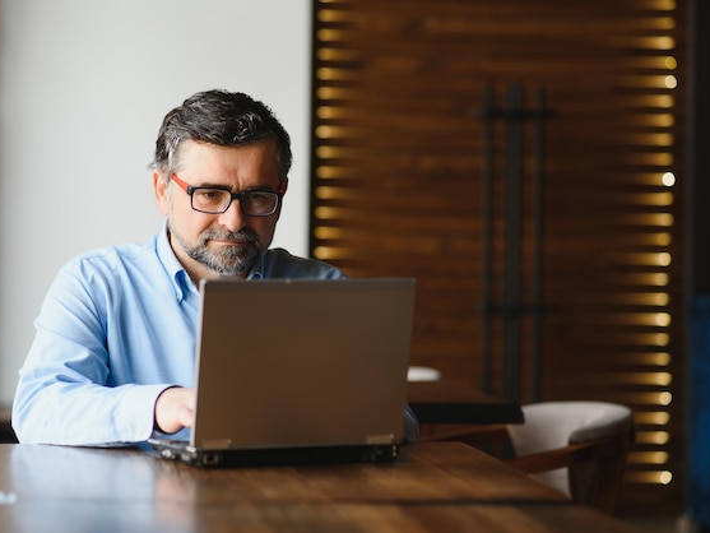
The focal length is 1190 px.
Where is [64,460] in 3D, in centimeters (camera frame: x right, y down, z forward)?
(-49, 33, 200)

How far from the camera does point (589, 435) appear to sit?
11.1ft

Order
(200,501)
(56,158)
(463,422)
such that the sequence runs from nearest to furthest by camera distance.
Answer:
(200,501), (463,422), (56,158)

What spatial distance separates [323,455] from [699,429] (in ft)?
11.6

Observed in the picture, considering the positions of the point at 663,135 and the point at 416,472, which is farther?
the point at 663,135

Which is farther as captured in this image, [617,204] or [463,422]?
[617,204]

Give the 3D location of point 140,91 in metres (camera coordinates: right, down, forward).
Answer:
(-0.93, -0.76, 5.15)

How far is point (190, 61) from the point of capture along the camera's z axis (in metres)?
5.18

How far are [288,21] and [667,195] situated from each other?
192cm

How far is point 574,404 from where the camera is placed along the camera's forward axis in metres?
3.82

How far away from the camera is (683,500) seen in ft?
18.1

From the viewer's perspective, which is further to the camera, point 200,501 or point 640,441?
point 640,441

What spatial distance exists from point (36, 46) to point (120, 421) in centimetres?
336

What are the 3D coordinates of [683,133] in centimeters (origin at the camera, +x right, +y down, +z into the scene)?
(152, -62, 554)

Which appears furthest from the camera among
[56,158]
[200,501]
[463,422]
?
[56,158]

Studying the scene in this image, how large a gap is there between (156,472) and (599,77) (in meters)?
4.05

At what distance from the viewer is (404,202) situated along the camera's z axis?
5441 millimetres

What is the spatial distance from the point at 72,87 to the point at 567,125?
223 centimetres

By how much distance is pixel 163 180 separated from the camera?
8.43 ft

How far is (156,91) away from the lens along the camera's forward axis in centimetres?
516

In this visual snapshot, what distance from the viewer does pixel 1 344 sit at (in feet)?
16.6

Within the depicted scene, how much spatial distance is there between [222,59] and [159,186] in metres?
2.71

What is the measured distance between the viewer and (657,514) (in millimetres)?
5549
